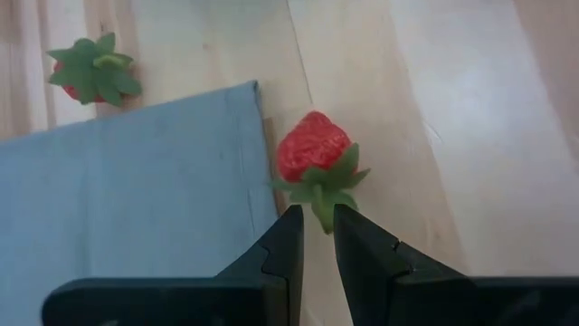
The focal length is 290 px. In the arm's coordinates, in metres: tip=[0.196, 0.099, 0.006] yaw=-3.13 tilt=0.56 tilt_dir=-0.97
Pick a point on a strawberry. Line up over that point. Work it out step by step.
Strawberry: pixel (313, 144)
Spot straight below the gripper: (318, 214)
Offset right in the image ≈ 0.000 m
Offset up in the image ≈ 0.025 m
Image right, in the arm's axes = (cos(yaw), sin(yaw)) = (cos(-3.13), sin(-3.13)) = (-1.000, -0.012)
Image up, in the arm's axes = (-sin(yaw), cos(yaw)) = (0.012, -1.000)
Move = offset right · image right + offset up · image up = 0.000 · (-1.000, -0.012) + 0.025 · (0.012, -1.000) = (0.000, -0.025) m
New position = tip + move = (0.196, 0.099) + (0.000, -0.025) = (0.196, 0.074) m
Distance to move = √(0.000² + (-0.025)²) = 0.025 m
Lined up before the move (within 0.02 m)? 0.025 ≥ 0.02, so no
